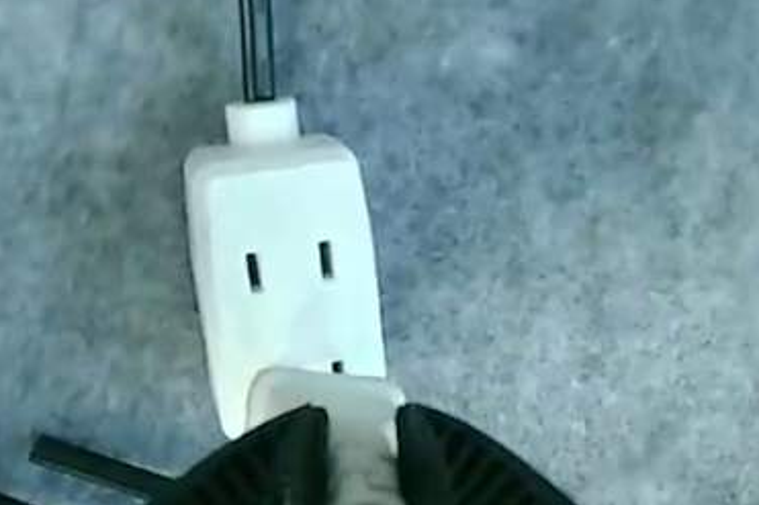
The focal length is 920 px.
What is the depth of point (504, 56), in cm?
16.7
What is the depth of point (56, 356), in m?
0.158
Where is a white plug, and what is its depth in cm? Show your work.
Location: (279, 234)
Edges: (259, 102), (299, 367)
Apparent span = sqrt((299 - 259)^2 + (367 - 102)^2) = 268 px
Real span: about 4.4 cm
Distance = focal length * real span / apparent span = 920 * 4.4 / 268 = 15.1 cm
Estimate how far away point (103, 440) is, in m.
0.165
